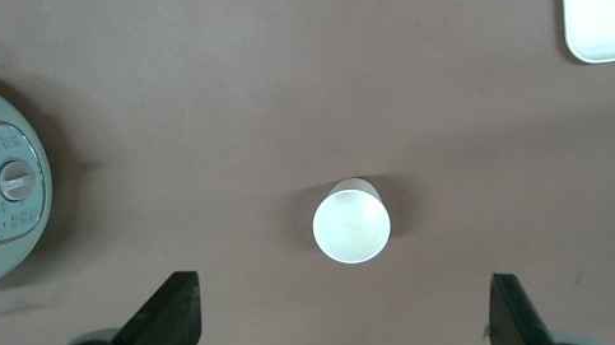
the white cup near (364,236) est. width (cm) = 7.8
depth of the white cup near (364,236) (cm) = 49.1
